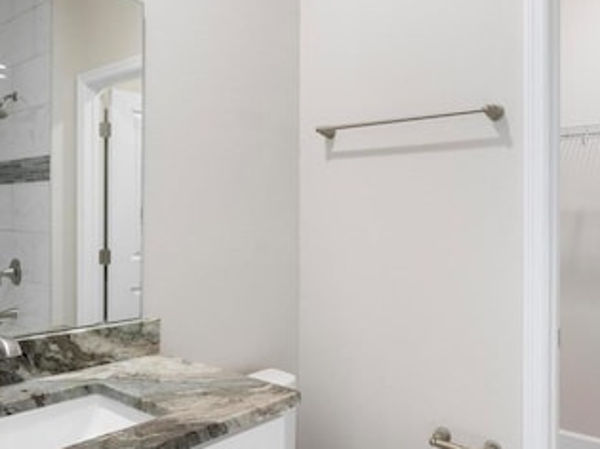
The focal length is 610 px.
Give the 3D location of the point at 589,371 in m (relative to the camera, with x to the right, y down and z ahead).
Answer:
(1.50, 0.76, 3.14)

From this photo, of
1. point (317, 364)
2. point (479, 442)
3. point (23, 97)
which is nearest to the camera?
point (23, 97)

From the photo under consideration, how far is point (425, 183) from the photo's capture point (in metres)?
1.88

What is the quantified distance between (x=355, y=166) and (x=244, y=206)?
0.40 meters

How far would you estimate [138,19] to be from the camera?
1664 mm

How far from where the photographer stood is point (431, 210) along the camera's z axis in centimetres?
187

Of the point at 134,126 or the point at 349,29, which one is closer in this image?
the point at 134,126

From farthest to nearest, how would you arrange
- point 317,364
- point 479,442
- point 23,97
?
point 317,364 > point 479,442 > point 23,97

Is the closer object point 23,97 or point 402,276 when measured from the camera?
point 23,97

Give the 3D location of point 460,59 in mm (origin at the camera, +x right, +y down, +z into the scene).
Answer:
(475, -488, 1813)

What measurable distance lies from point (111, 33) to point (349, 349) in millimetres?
1239

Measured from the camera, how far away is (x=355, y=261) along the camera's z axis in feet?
6.74

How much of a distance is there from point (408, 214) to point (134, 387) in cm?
99

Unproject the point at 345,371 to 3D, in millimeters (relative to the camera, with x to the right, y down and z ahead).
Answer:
(158, 509, 2092)

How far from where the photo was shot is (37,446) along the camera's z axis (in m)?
1.25

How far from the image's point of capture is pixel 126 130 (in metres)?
1.66

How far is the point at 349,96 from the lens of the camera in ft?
6.77

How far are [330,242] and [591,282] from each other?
1736mm

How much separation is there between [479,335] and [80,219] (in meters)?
1.15

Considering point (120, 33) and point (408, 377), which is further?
point (408, 377)

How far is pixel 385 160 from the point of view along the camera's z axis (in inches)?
77.8

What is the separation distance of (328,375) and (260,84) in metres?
1.03

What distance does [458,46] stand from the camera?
1818 millimetres
